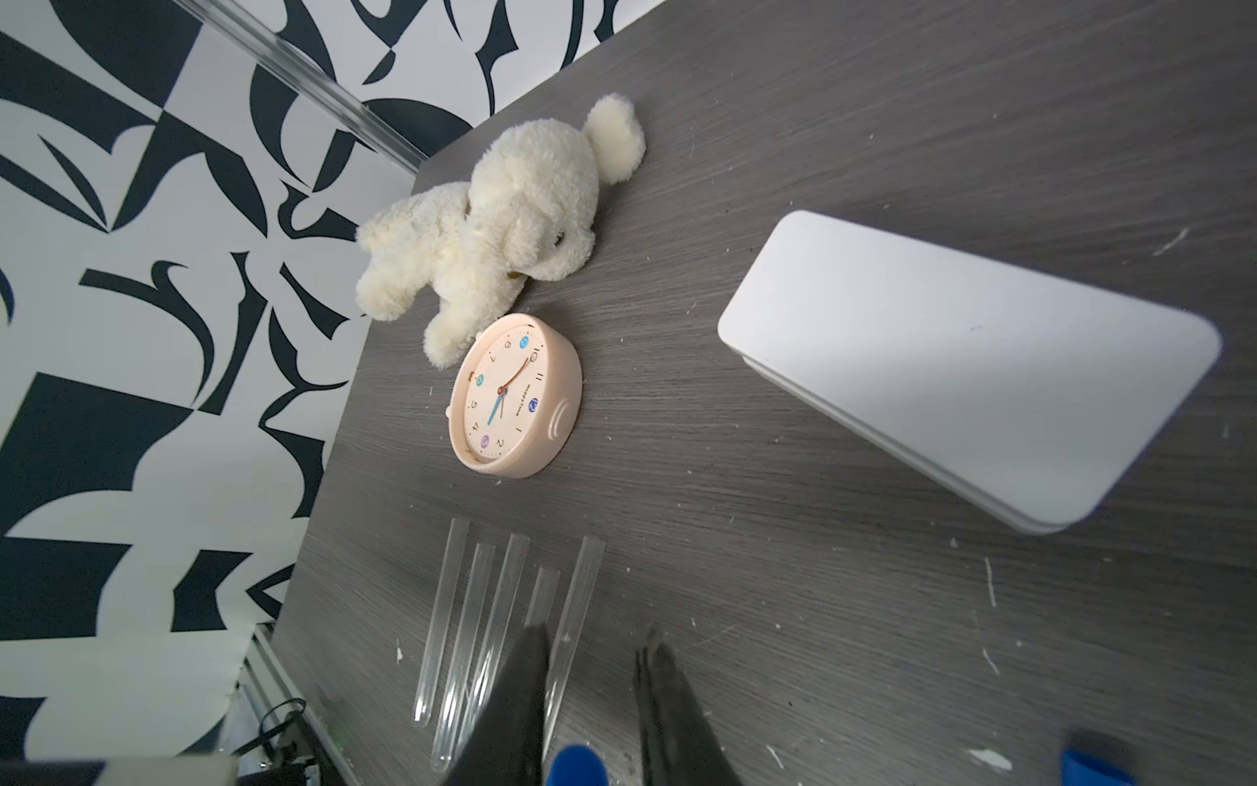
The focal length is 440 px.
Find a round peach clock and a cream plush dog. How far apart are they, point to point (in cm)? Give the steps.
Round peach clock: at (517, 386), depth: about 33.7 cm
Cream plush dog: at (482, 233), depth: about 30.9 cm
Difference in the image plane: about 10.1 cm
Depth difference = 33.7 - 30.9 = 2.8 cm
Distance = sqrt(difference in the image plane^2 + depth difference^2) = sqrt(10.1^2 + 2.8^2) = 10.5 cm
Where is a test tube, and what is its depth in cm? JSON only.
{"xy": [434, 648], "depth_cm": 36.1}
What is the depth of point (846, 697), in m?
0.192
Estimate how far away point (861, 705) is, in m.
0.187
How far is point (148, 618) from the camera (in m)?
0.535
